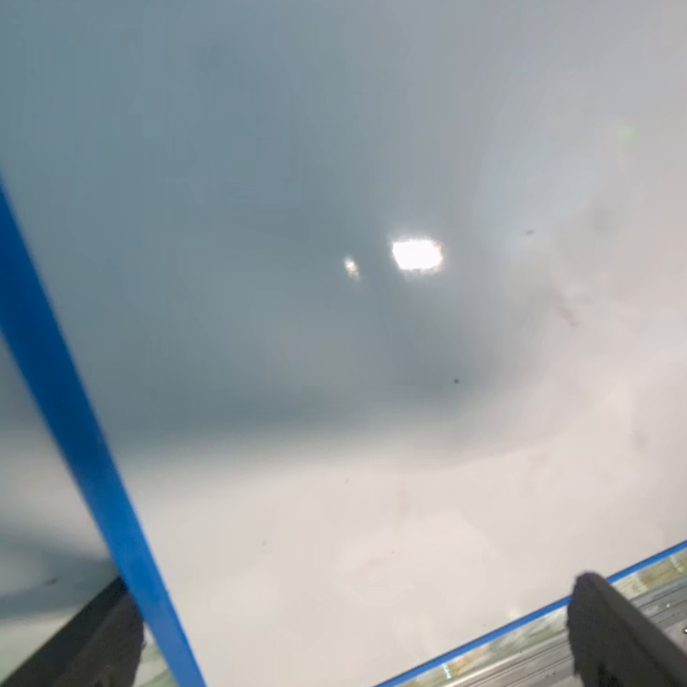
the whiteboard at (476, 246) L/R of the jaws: right
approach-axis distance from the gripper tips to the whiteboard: 1.3 cm
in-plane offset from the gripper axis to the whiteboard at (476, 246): 2.2 cm right, 6.5 cm up
